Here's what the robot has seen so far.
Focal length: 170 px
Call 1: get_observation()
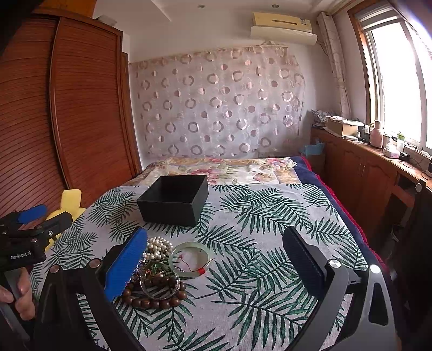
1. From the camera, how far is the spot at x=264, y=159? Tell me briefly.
Roughly 1.45 meters.
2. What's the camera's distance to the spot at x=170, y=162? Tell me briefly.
Maybe 1.50 meters.
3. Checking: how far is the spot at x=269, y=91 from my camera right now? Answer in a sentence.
Its depth is about 1.79 meters.
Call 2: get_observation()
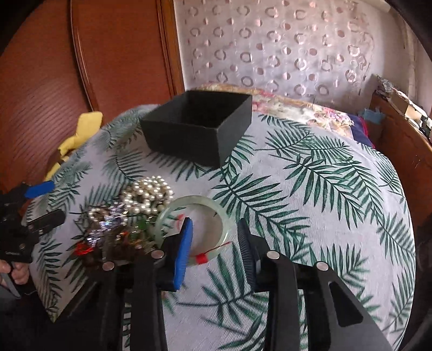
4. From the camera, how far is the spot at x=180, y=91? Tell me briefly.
1.50 meters.
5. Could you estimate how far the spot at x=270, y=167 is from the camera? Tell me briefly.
Roughly 0.20 meters.
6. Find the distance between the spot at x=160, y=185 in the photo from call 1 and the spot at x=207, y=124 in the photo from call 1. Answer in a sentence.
That's roughly 1.83 meters.
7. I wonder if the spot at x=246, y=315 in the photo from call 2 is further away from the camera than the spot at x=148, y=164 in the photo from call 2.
No
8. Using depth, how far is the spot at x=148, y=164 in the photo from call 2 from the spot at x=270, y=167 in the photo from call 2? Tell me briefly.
Roughly 0.17 meters in a straight line.
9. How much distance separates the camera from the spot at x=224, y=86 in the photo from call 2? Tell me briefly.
Somewhere near 1.28 meters.
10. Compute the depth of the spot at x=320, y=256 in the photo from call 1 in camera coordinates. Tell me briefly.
0.07 meters, roughly.
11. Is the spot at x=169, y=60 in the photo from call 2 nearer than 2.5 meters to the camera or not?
Yes
